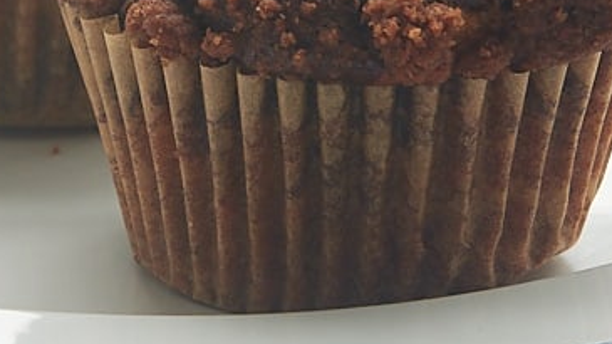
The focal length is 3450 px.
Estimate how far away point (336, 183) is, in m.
0.393
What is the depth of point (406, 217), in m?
0.394
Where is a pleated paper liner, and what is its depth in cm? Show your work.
Pixel: (349, 173)
Endpoints: (113, 173), (601, 173)
Span in the image = 601 - 113 = 488 px
Real span: about 5.6 cm
Distance from the camera = focal length * real span / span in the image = 3450 * 5.6 / 488 = 39.6 cm
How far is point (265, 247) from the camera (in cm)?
40.0
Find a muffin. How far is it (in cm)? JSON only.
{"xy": [361, 42], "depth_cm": 38.5}
